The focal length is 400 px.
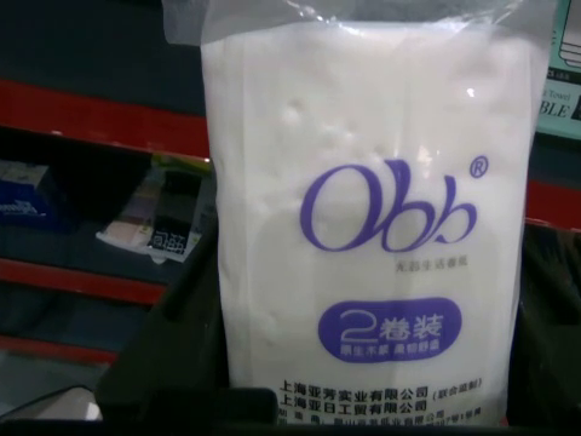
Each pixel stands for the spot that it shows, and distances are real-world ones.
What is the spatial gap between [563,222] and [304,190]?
36.2 centimetres

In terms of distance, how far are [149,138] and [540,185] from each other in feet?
1.123

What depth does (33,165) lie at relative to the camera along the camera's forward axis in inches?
25.67

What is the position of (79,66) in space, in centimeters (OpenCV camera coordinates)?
(-18.8, -13.6, 37.3)

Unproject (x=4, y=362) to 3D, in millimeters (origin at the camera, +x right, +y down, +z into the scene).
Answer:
(-743, 377, 1110)

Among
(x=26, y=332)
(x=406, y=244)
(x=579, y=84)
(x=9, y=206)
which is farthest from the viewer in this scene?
(x=26, y=332)

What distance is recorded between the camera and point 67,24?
403 mm

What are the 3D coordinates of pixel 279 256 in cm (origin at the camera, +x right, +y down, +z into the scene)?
(-0.2, 0.7, 7.6)

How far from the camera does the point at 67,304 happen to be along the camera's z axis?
1.090 meters

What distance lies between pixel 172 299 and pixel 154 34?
0.389 metres

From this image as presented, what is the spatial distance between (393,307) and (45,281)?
819 millimetres

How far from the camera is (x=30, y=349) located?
42.77 inches

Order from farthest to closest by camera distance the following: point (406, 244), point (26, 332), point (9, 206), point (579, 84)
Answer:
1. point (26, 332)
2. point (9, 206)
3. point (579, 84)
4. point (406, 244)

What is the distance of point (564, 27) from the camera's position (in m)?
0.339

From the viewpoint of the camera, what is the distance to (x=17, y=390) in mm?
1080

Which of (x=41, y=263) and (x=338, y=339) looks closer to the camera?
(x=338, y=339)

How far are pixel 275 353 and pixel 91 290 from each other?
0.755 metres

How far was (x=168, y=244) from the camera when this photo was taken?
70.3 cm

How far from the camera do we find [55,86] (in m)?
0.357

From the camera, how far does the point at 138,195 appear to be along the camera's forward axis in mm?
782

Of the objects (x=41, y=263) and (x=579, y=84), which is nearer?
(x=579, y=84)

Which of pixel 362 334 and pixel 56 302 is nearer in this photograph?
pixel 362 334

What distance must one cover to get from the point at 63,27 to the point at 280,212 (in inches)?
16.91
